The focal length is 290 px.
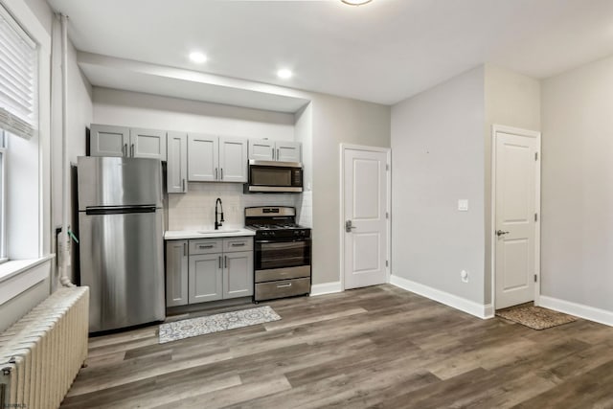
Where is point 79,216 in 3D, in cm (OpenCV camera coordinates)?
(-209, 11, 265)

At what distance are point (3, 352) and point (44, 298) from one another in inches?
39.3

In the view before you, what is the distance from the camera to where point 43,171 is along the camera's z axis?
6.96 feet

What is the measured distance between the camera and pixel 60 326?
1.70 m

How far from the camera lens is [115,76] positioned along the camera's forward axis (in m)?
3.18

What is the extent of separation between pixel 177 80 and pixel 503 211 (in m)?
4.04

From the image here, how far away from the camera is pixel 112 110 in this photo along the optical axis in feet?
11.5

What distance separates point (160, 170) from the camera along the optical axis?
2984 millimetres

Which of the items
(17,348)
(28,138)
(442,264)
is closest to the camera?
(17,348)

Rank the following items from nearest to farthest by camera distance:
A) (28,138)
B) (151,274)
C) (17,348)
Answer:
(17,348) → (28,138) → (151,274)

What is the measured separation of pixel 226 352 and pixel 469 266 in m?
2.76

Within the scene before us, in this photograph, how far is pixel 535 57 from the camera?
3.01m

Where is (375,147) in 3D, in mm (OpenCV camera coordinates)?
(1058, -861, 4379)

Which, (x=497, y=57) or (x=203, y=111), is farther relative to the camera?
(x=203, y=111)

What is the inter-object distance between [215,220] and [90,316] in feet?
5.54

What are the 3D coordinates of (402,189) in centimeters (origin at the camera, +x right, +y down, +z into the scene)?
(144, -23, 429)

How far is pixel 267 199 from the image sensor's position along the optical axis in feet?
14.0

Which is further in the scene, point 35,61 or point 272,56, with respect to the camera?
point 272,56

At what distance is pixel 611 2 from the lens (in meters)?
2.17

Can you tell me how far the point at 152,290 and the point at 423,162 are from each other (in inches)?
143

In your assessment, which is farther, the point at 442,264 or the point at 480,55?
the point at 442,264

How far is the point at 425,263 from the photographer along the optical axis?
12.8 feet

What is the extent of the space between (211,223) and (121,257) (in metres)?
1.29
